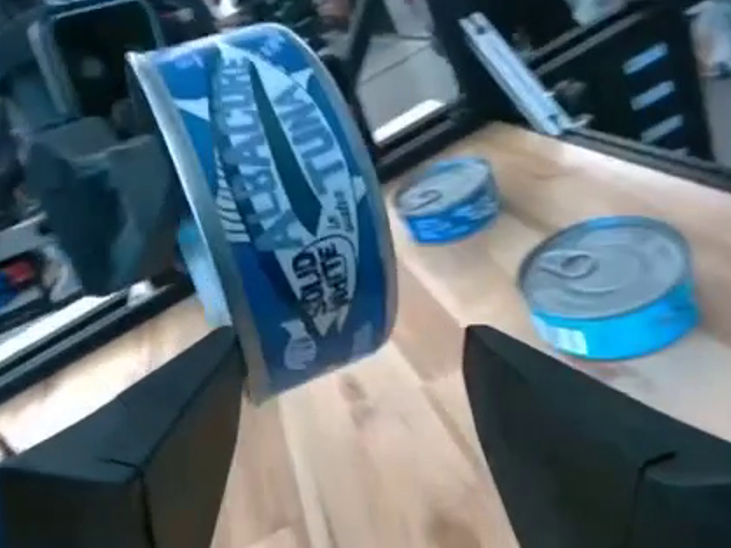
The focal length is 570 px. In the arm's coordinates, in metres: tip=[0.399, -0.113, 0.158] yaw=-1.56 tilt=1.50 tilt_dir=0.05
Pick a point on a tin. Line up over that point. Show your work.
Tin: at (270, 198)
Where the gripper would land: below the picture
Gap right in the picture ≈ -0.003 m
Gap up in the picture ≈ 0.013 m
Picture right, in the arm's axes = (cos(yaw), sin(yaw)) = (cos(-1.56), sin(-1.56)) = (0.011, -1.000)
Picture up, in the arm's axes = (-sin(yaw), cos(yaw)) = (1.000, 0.011)
Move = gap right × picture right + gap up × picture up = -0.003 × (0.011, -1.000) + 0.013 × (1.000, 0.011) = (0.013, 0.003) m
Goal = tip + move = (0.399, -0.113) + (0.013, 0.003) = (0.412, -0.110) m
Length of the move = √(0.013² + 0.003²) = 0.013 m
Lined up before the move (within 0.02 m)? 0.013 < 0.02, so yes
